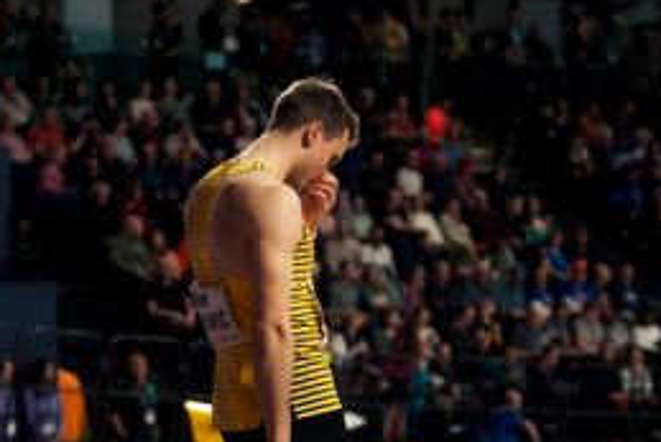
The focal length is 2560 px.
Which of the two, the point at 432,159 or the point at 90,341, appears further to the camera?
the point at 432,159

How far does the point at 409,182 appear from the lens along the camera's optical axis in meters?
27.8

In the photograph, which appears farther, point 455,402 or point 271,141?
point 455,402

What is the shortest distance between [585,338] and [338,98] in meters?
19.8

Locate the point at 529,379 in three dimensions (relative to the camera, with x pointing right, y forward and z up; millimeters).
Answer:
(2008, 25753, -1595)

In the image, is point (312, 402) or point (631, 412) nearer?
point (312, 402)

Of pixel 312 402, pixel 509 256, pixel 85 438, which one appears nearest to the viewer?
pixel 312 402

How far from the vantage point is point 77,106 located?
2685 centimetres

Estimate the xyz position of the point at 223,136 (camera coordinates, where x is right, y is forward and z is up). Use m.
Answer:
(-1.12, 26.67, 0.88)

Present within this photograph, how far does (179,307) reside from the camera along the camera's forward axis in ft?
78.4

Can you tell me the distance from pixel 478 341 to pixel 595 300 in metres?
2.18

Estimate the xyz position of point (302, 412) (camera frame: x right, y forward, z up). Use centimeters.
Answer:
(-8, 704, -53)

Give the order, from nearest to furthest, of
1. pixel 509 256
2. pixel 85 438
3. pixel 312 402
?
pixel 312 402, pixel 85 438, pixel 509 256

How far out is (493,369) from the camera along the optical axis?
2557 cm

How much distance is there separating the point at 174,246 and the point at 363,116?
471cm

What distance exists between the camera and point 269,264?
691 cm

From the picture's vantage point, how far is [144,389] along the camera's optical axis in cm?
2282

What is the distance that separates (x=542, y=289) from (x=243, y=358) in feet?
65.7

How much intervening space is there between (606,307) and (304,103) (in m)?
20.4

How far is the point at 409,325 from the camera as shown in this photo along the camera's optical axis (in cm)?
2499

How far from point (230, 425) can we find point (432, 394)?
1781 cm

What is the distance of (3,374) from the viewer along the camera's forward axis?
2167 centimetres

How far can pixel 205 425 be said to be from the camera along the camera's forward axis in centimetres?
2273
